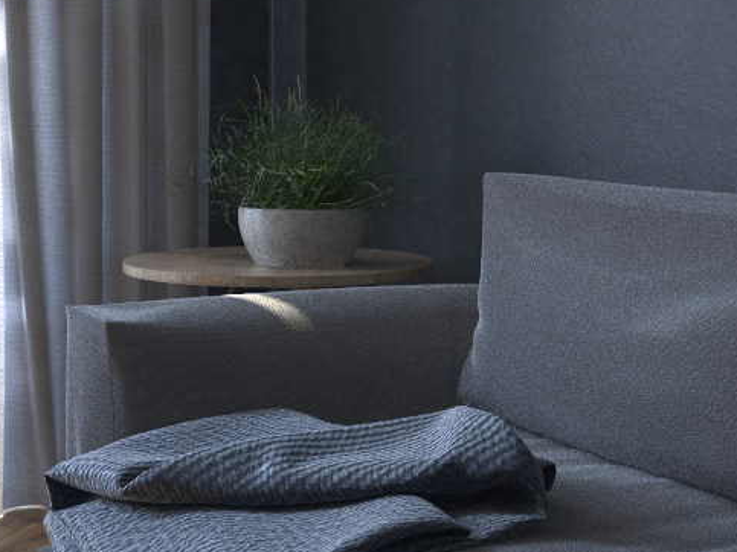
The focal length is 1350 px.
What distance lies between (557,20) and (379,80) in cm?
66

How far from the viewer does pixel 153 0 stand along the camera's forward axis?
3.15 metres

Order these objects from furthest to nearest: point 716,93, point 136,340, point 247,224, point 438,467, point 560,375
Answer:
point 247,224, point 716,93, point 136,340, point 560,375, point 438,467

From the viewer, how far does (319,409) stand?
6.80 ft

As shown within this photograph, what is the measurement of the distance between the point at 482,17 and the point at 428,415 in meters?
1.17

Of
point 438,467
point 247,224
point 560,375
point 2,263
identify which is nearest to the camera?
point 438,467

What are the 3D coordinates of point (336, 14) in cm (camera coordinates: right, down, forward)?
(-7, -62, 318)

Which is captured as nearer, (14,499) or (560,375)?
(560,375)

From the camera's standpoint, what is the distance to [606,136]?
235 centimetres

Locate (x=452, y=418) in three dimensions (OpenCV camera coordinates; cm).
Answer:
(10, 17, 164)

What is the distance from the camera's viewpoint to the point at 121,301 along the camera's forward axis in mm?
3160

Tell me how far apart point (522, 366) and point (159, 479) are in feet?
1.79

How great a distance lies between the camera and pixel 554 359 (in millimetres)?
1843

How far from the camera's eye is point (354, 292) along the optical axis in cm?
220

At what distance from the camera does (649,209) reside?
1.83 metres

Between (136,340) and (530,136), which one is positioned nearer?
(136,340)

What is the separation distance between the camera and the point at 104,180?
312 cm

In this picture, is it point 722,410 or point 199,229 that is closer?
point 722,410

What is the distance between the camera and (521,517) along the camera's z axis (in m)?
1.49

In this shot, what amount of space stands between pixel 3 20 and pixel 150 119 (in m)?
0.40

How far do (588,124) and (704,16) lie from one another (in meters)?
0.34

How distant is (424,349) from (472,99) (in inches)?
28.9

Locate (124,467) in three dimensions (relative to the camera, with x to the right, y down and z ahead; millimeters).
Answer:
(-303, 238, 1721)
